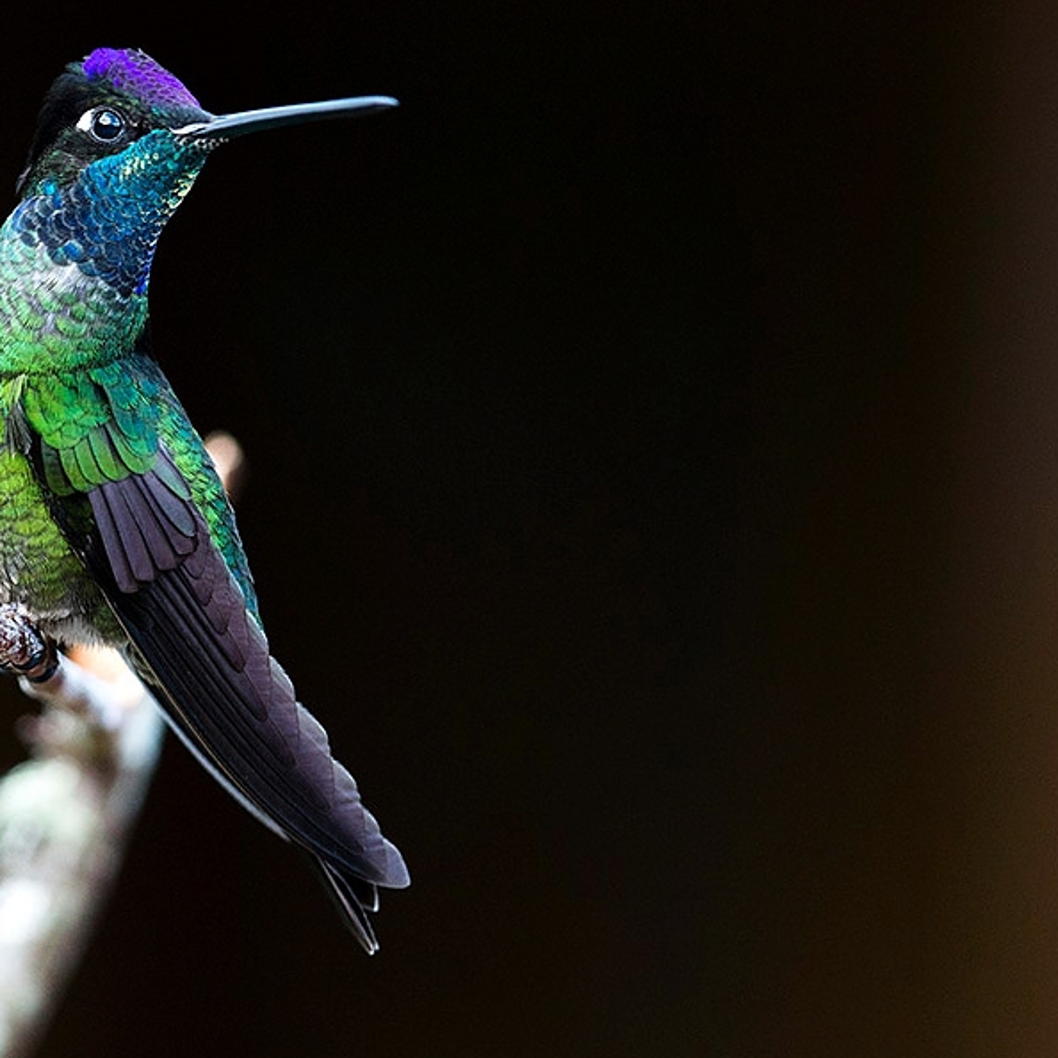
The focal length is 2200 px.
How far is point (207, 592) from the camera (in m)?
0.261
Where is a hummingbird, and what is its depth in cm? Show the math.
Position in the image: (129, 451)
Opposite edges: (52, 86), (367, 952)
Apparent size = √((367 − 52)² + (952 − 86)²) = 922 px
True size ≈ 11.2 cm
Depth = focal length × true size / apparent size = 2200 × 11.2 / 922 = 26.7 cm
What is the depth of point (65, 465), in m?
0.270
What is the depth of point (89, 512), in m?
0.271
